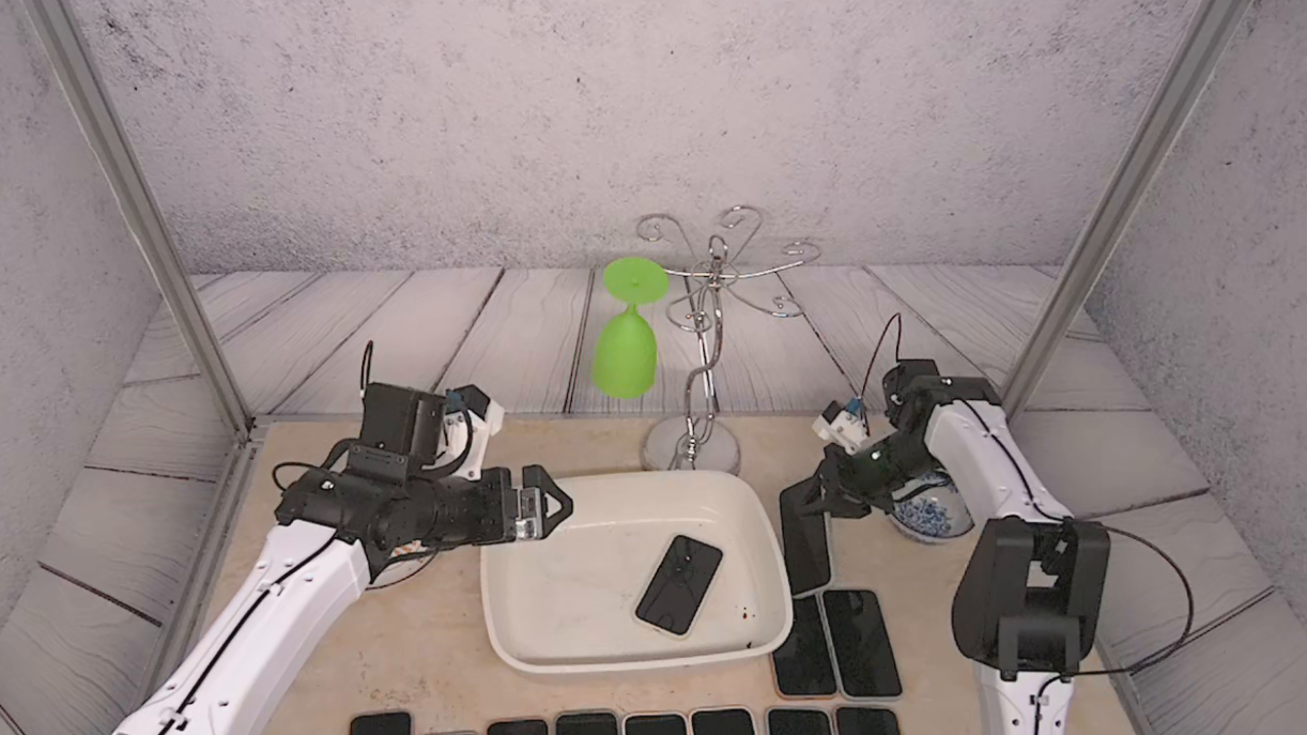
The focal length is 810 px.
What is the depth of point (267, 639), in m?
0.49
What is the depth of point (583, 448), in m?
1.22
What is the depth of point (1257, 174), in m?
0.80
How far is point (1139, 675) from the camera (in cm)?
99.0
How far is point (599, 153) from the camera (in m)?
0.96
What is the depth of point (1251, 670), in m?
0.83
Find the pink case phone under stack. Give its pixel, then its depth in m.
(689, 562), 1.057 m
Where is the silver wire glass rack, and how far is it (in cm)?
(725, 262), 94.1 cm
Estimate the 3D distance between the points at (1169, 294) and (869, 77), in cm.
43.0
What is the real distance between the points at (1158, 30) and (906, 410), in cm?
49.3
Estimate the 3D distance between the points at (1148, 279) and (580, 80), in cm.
71.3
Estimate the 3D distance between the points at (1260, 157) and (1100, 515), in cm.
44.8
